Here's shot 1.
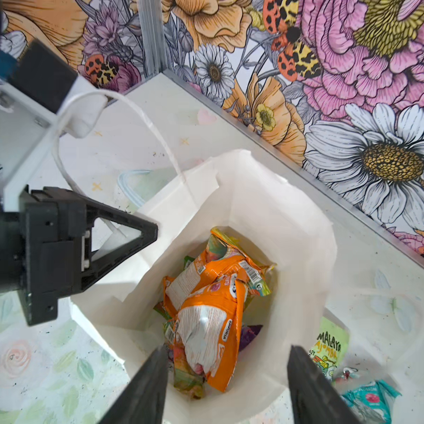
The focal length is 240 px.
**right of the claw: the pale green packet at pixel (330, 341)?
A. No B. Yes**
B

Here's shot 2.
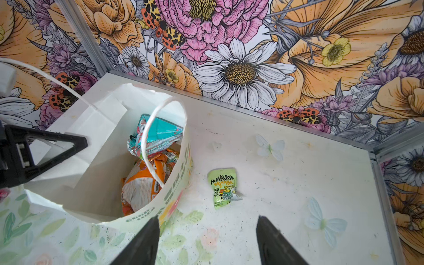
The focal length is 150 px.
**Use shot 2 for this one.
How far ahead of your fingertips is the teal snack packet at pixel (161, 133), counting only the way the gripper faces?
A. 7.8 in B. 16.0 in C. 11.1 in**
A

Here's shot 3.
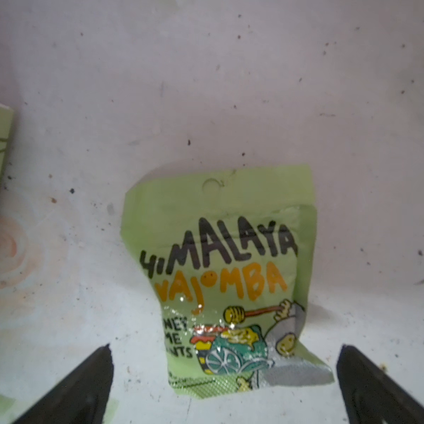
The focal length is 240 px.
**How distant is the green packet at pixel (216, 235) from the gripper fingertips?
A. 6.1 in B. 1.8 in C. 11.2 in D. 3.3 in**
B

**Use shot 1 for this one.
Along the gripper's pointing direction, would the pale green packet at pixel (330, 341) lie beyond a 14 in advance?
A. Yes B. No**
B

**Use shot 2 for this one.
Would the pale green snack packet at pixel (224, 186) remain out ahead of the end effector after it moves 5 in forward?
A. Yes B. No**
A

